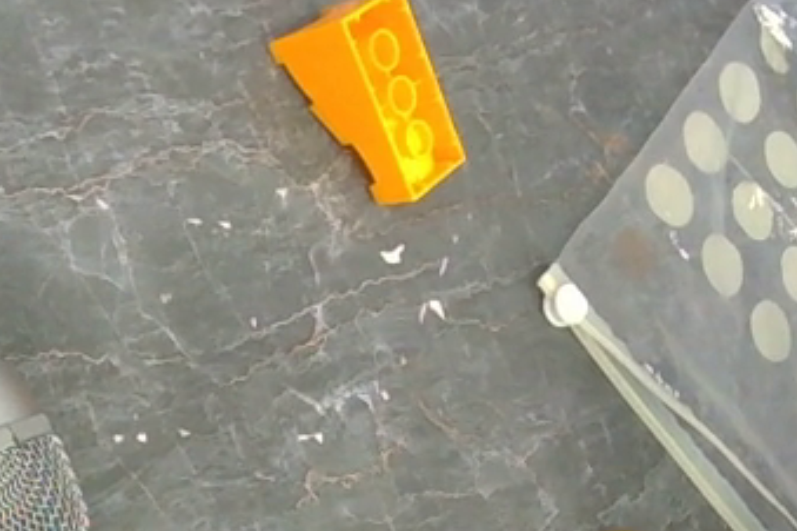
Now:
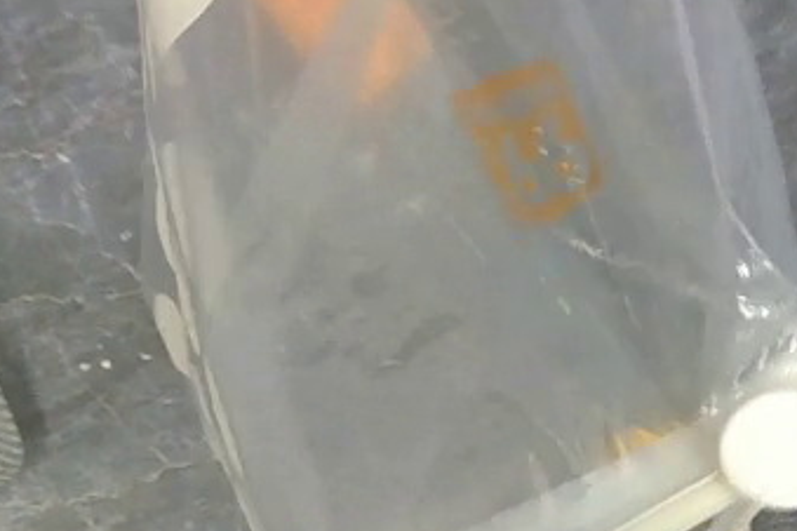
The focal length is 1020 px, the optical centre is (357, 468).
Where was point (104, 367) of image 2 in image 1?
[139, 441]
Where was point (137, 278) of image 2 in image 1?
[176, 344]
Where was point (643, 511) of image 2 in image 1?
moved
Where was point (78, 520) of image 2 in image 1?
out of view
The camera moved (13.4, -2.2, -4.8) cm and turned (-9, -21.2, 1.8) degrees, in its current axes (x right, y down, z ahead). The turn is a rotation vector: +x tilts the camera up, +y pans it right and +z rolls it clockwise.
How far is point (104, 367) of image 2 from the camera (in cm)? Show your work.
Match in image 1: (139, 441)
Lens distortion: small
With the camera's turn undone = (139, 441) rotated by (9, 21.2, -1.8) degrees = (518, 279)
Shift in x = 518 - 104 = 414 px
Pixels from centre = 518 - 357 = 161 px
Depth = (focal length · move right - pixels from centre · move ahead) / shift = (1020 · 13.4 - 161 · (-4.8)) / 414 = (13668 - (-772.8)) / 414 = 14440.8 / 414 = 34.9 cm
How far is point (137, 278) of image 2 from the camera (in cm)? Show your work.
Match in image 1: (176, 344)
Lens distortion: small
With the camera's turn undone = (176, 344) rotated by (9, 21.2, -1.8) degrees = (552, 174)
Shift in x = 552 - 137 = 415 px
Pixels from centre = 552 - 357 = 195 px
Depth = (focal length · move right - pixels from centre · move ahead) / shift = (1020 · 13.4 - 195 · (-4.8)) / 415 = (13668 - (-936)) / 415 = 14604 / 415 = 35.2 cm
